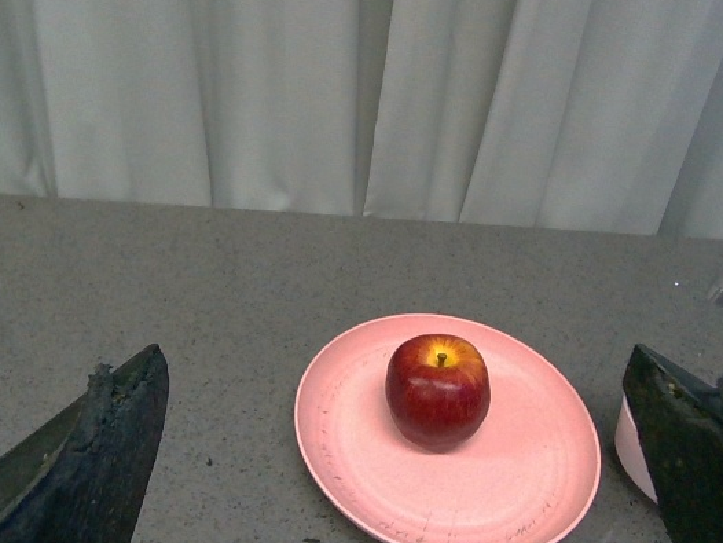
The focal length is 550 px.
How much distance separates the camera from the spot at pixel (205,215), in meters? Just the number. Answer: 0.70
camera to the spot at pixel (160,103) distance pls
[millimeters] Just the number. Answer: 638
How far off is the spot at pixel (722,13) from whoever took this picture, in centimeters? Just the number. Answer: 59
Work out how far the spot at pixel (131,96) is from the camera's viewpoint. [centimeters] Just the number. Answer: 63
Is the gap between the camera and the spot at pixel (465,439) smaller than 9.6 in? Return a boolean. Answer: false
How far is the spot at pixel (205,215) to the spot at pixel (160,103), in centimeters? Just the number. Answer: 15
